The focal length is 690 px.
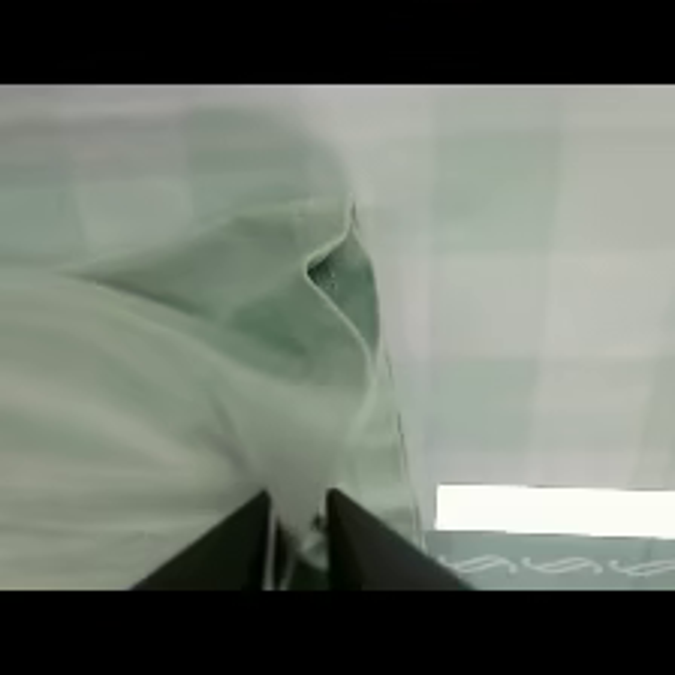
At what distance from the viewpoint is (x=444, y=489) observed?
0.936 feet

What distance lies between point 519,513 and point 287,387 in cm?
11.8

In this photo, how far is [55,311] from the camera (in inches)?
9.66

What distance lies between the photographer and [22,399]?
0.264 m

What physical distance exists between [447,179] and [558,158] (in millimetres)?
35

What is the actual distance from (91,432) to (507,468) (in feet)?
0.541

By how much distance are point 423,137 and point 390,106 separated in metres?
0.014

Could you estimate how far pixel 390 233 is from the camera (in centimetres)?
23.8

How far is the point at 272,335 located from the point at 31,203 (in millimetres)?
97

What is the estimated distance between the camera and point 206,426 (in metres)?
0.257

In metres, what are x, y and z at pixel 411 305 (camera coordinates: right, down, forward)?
(0.043, -0.025, 0.250)

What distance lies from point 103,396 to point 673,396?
211 millimetres

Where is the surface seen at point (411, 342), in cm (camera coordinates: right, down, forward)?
(4.4, -1.3, 25.6)

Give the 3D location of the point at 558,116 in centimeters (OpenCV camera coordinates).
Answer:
(8.3, -8.1, 21.7)

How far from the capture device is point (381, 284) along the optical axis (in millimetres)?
247

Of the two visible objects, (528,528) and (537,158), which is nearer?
(537,158)

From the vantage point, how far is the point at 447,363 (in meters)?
0.259

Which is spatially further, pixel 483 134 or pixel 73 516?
pixel 73 516

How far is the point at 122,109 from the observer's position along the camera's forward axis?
22.6 centimetres

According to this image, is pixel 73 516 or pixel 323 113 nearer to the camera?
pixel 323 113

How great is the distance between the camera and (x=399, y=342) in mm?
256
